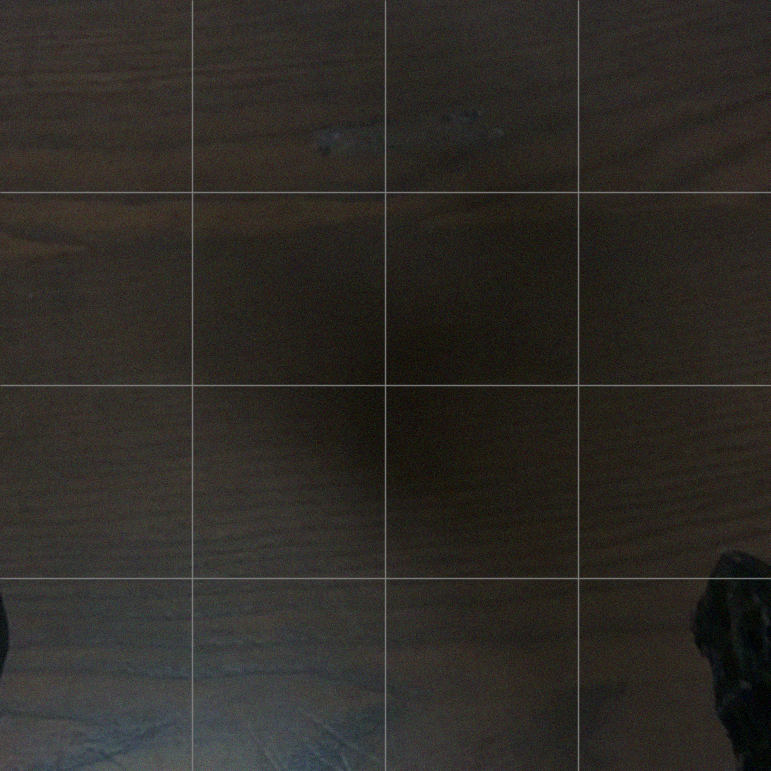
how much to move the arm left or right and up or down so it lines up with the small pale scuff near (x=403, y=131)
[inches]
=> right 1.1 and up 1.8
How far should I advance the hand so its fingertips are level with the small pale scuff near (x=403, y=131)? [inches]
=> 9.8
